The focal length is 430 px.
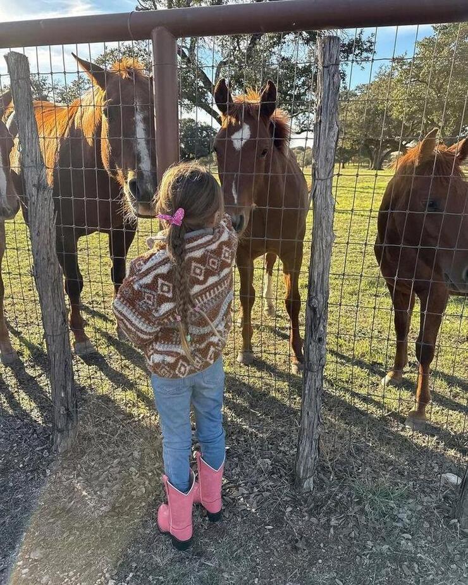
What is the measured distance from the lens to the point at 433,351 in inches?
126

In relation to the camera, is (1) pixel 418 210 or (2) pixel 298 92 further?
(2) pixel 298 92

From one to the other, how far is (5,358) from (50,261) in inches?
76.8

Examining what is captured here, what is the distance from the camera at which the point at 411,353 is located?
4.29m

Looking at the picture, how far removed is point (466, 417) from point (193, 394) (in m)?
2.08

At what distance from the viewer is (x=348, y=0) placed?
2.08 m

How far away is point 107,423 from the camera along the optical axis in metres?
3.22

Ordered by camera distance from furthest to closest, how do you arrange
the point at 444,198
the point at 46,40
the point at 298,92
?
the point at 298,92 → the point at 444,198 → the point at 46,40

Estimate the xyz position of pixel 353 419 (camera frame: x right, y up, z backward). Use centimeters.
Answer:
(92, -98, -332)

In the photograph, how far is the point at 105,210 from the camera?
4199 millimetres

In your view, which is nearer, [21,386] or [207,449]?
[207,449]

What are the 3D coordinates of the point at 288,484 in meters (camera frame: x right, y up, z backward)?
(0.34, -1.19, -2.70)

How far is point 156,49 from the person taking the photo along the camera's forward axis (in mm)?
2371

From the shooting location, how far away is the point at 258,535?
239cm

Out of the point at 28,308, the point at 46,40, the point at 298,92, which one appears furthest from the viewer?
the point at 298,92

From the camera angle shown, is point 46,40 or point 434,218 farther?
point 434,218

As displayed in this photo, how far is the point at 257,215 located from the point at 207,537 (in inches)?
99.5

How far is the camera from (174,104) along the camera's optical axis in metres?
2.46

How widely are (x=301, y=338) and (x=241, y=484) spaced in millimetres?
2043

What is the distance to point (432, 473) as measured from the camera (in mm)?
2801

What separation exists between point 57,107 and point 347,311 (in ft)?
13.2

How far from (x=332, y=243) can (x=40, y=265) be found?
180 cm

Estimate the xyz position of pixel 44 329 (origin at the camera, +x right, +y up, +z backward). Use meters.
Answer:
(-1.24, -0.24, -2.84)
